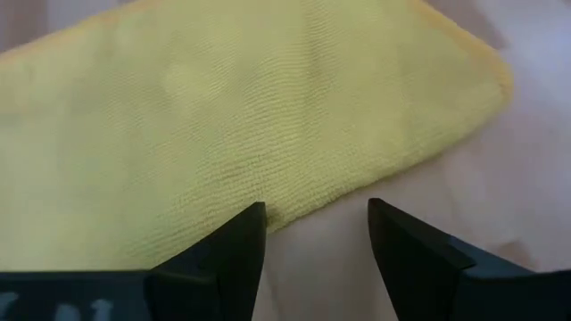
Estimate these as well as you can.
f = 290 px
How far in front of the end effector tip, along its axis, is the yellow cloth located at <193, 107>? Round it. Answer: I'd say 0.03 m.
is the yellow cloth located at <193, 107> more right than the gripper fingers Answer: Nope.
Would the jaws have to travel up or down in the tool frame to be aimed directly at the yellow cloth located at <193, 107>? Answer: Move up.
